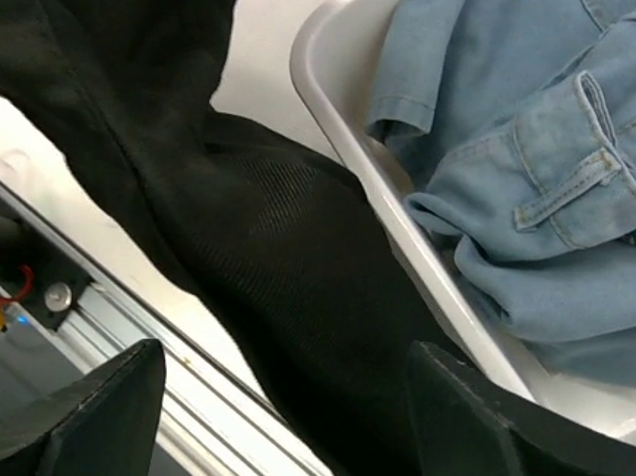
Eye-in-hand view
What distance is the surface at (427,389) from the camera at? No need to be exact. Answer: 12 cm.
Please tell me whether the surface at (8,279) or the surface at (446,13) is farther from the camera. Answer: The surface at (8,279).
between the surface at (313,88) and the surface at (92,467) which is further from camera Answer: The surface at (313,88).
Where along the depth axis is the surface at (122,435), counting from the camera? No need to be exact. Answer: 11 cm.
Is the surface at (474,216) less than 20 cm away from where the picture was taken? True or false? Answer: False.
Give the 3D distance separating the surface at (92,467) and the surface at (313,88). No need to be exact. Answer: 29 cm.
